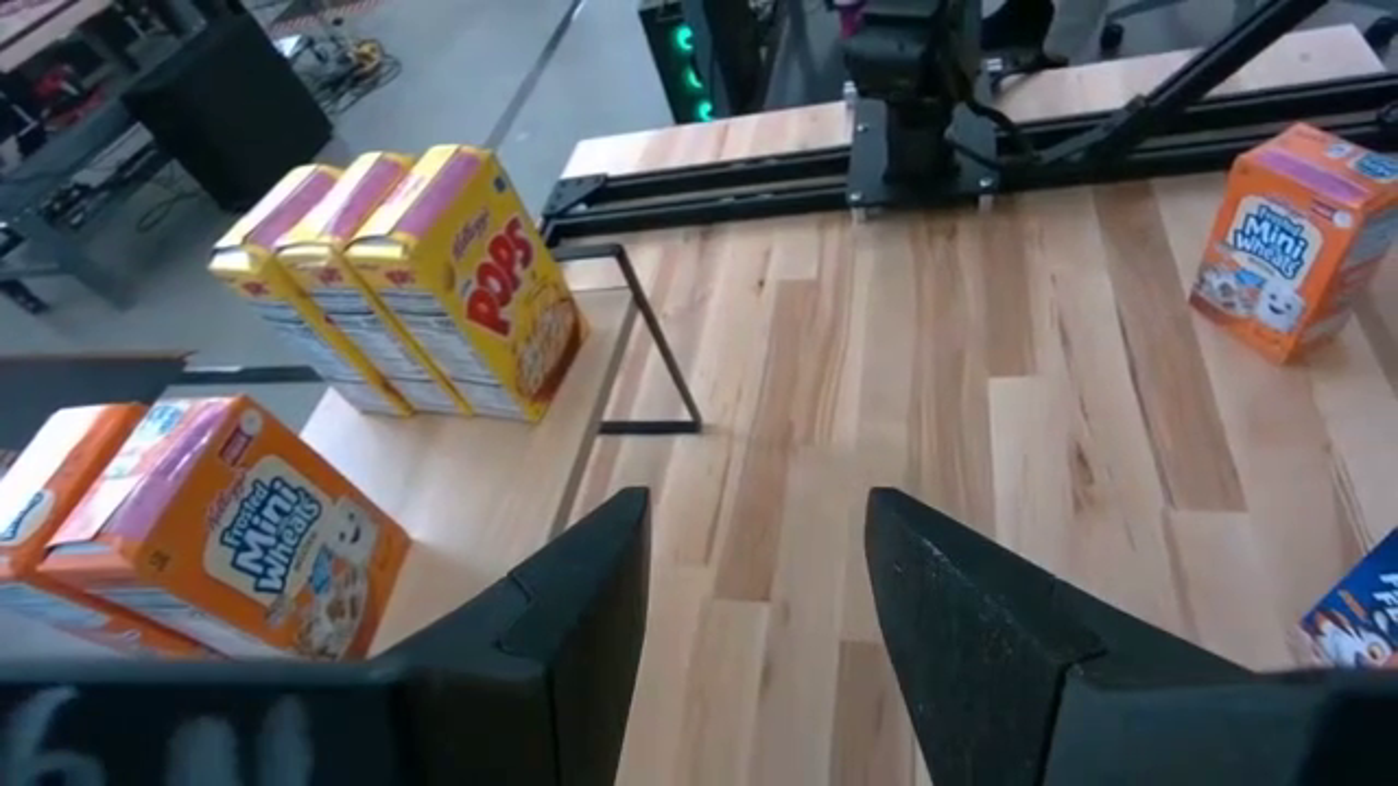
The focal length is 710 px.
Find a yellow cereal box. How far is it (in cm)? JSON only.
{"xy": [448, 254], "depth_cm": 31.0}
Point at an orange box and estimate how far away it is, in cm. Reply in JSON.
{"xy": [79, 437], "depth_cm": 26.7}
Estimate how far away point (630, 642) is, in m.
0.09
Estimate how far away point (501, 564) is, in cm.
33.0
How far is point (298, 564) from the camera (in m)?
0.28
